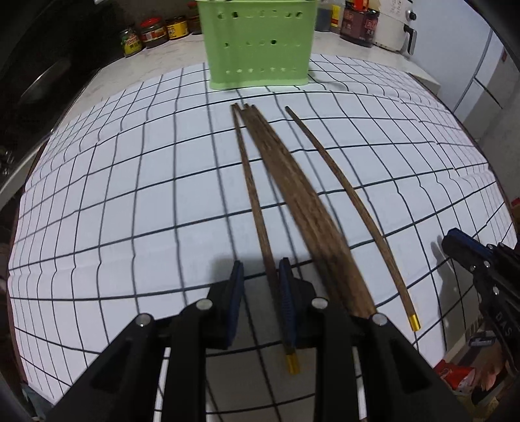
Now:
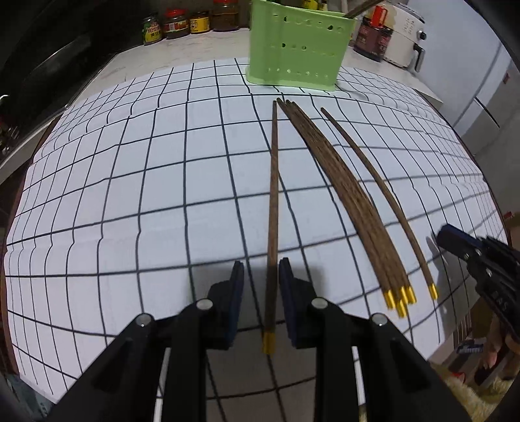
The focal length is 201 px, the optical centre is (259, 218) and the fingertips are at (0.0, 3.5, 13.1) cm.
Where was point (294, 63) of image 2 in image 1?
[255, 61]
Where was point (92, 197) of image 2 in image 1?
[88, 221]
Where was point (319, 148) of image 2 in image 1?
[273, 158]
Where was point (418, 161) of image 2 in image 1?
[407, 157]
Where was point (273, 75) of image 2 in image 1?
[234, 77]
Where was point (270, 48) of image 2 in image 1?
[224, 49]
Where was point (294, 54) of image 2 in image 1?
[253, 50]
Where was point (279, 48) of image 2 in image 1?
[234, 47]
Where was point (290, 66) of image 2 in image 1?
[251, 64]
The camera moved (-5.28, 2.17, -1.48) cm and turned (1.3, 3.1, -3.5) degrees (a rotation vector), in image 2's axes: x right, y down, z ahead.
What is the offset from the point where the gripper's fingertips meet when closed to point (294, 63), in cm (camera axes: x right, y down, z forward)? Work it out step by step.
Match in image 1: (255, 61)
Lens distortion: too large to triangulate
Estimated depth: about 21.2 cm
Right of the camera: about 4.8 cm
Down from the camera: about -21.4 cm
Offset = (right, down, depth) - fingertips = (4.8, -21.4, 21.2) - (0.0, 3.5, 13.1) = (4.8, -24.9, 8.1) cm
Between the fingers? no
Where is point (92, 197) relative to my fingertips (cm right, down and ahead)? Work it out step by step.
Match in image 1: (88, 221)
Lens distortion: too large to triangulate
Estimated depth: about 14.3 cm
Right of the camera: about -16.2 cm
Down from the camera: about -2.1 cm
Offset = (right, down, depth) - fingertips = (-16.2, -2.1, 14.3) - (0.0, 3.5, 13.1) = (-16.2, -5.6, 1.2) cm
Between the fingers? no
